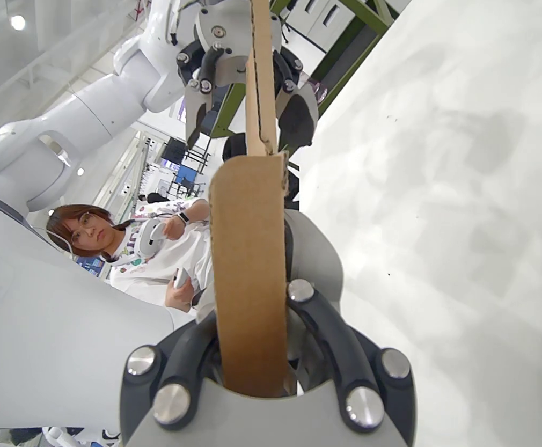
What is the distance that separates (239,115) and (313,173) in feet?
2.056

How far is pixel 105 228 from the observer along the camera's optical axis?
3.084 feet

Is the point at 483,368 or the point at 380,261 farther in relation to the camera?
the point at 380,261

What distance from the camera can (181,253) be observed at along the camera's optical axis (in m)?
0.969

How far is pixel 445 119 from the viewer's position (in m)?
0.271

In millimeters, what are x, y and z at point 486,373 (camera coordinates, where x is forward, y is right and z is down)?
(170, 160, 112)

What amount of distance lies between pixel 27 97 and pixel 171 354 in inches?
239.36

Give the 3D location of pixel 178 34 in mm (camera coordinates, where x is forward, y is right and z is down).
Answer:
(236, -89, -180)

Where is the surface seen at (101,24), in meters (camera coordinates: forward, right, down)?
(4.792, -3.360, -3.927)

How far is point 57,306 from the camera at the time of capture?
328 mm

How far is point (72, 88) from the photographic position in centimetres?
472.6

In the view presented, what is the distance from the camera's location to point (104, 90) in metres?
0.405

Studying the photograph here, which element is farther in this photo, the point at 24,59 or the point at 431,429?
the point at 24,59

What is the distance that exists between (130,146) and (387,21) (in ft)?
19.198

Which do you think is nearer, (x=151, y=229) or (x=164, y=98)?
(x=164, y=98)

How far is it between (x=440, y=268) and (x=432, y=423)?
13.3 cm

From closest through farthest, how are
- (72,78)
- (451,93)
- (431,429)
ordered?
(431,429) → (451,93) → (72,78)

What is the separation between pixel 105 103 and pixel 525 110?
544 mm

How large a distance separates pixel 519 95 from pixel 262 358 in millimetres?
303

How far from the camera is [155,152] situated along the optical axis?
17.859 ft

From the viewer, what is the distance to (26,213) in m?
0.396

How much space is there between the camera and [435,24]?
316mm

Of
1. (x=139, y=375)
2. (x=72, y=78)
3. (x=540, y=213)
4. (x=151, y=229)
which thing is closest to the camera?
(x=139, y=375)
